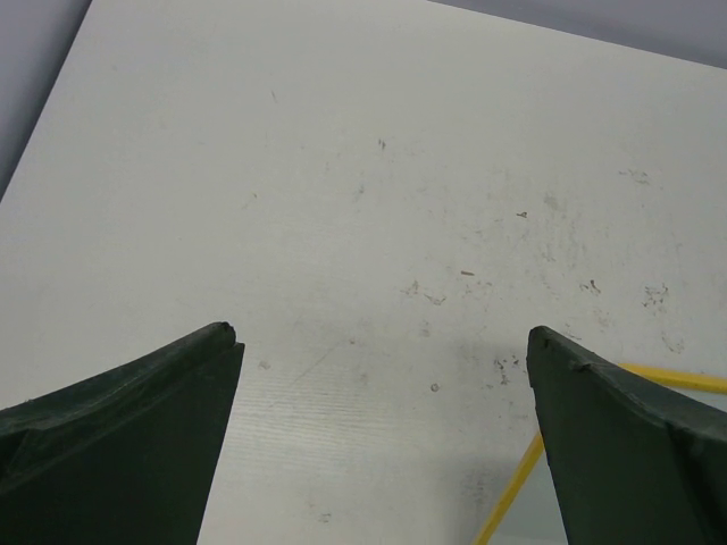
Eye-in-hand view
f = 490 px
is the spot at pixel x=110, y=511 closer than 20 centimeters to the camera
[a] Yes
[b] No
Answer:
a
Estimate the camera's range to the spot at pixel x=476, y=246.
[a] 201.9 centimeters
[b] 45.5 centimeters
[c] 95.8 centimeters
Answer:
b
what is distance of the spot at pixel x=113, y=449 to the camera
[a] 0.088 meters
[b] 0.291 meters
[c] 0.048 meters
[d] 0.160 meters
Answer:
a
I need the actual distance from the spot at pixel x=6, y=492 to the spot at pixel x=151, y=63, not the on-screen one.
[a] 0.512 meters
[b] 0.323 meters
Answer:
a
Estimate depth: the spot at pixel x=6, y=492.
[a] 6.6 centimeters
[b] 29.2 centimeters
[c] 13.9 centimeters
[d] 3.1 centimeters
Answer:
a
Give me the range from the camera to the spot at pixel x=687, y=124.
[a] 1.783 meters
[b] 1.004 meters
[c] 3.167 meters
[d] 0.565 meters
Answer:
d
